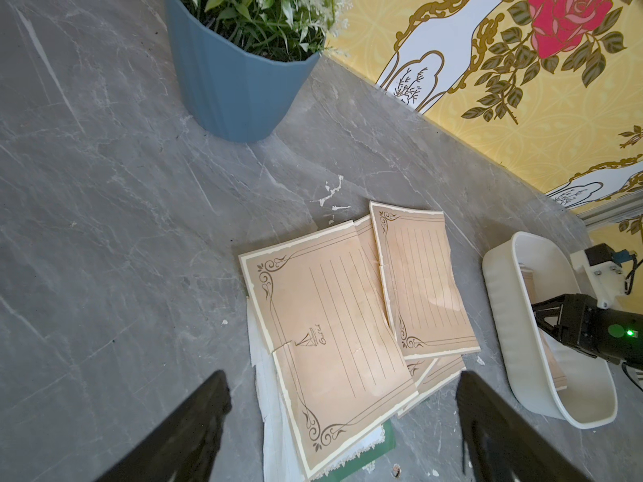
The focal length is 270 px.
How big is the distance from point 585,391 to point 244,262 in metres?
0.503

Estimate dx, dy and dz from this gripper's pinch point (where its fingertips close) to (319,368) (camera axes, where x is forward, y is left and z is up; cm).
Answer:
(15.6, 0.8, -6.2)

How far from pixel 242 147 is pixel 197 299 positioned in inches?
6.47

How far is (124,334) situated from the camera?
21.5 cm

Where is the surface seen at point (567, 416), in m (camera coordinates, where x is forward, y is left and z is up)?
(0.294, -0.284, -0.189)

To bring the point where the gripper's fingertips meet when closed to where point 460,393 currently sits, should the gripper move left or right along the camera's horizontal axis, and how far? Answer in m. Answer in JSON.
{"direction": "right", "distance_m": 0.040}

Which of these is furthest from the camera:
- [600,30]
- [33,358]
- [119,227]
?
[600,30]

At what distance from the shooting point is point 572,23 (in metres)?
0.376

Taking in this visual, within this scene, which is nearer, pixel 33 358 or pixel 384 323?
pixel 33 358

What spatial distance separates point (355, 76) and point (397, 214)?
0.252 metres

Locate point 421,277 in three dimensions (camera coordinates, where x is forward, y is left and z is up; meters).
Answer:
(0.341, -0.130, -0.043)

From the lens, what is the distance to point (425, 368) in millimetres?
293

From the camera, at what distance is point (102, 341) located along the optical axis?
0.209m

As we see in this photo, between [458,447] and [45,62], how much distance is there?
0.546m

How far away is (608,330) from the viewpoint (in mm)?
283

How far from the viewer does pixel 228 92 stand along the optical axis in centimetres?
23.5

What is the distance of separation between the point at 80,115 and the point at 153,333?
19.4 centimetres

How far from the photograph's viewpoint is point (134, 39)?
0.301 meters

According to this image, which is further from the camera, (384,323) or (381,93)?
(381,93)

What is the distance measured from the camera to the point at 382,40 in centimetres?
43.4

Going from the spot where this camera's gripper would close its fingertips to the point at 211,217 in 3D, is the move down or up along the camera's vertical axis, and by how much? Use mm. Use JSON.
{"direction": "up", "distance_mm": 70}

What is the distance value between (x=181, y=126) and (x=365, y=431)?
1.096 feet

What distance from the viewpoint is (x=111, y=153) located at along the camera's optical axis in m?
0.253

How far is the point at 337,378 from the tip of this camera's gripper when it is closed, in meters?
0.175

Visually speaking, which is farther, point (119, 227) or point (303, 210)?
point (303, 210)

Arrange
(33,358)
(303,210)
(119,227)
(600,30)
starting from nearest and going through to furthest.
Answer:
(33,358) < (119,227) < (303,210) < (600,30)

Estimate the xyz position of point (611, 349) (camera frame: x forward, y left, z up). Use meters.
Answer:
(0.278, -0.321, -0.113)
